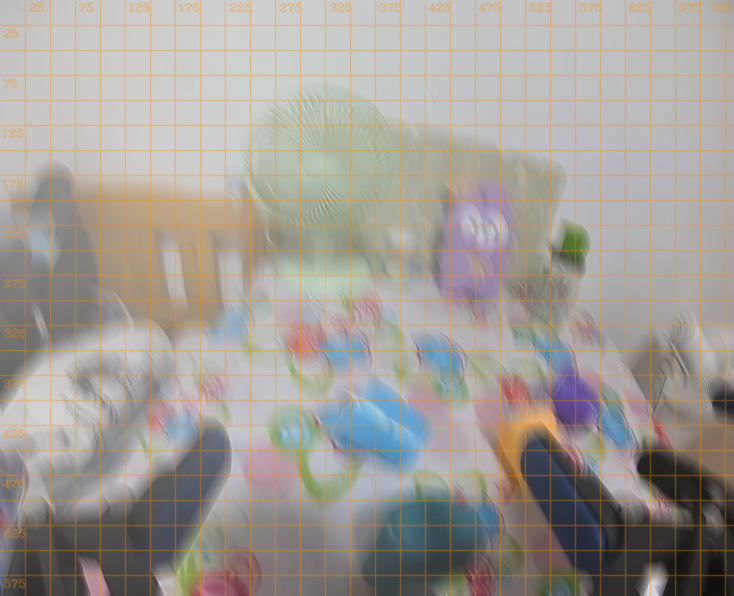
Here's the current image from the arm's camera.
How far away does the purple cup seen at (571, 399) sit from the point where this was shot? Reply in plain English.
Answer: It's about 364 millimetres away.
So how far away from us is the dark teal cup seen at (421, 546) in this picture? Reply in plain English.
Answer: Somewhere near 155 millimetres.
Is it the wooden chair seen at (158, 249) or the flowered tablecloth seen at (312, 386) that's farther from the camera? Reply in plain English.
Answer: the wooden chair
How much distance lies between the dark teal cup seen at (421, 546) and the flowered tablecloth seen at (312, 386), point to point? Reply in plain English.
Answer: Approximately 267 millimetres.
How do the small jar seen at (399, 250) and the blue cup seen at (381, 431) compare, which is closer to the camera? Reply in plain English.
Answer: It looks like the blue cup is nearer.
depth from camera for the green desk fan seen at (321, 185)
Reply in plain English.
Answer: Looks like 459 millimetres.
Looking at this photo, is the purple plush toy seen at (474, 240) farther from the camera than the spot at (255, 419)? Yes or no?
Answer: Yes
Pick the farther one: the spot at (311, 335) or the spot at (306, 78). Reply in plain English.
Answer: The spot at (306, 78) is the more distant one.
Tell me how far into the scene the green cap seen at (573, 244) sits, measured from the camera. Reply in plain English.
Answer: The green cap seen at (573, 244) sits about 540 millimetres away.
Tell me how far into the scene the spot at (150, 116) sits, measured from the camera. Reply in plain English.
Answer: The depth is 601 millimetres.
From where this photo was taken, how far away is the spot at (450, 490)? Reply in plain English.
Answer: 298 millimetres.
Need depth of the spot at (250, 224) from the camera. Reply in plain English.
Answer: That's 674 millimetres.
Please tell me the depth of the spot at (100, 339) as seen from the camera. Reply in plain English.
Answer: It's 566 millimetres away.
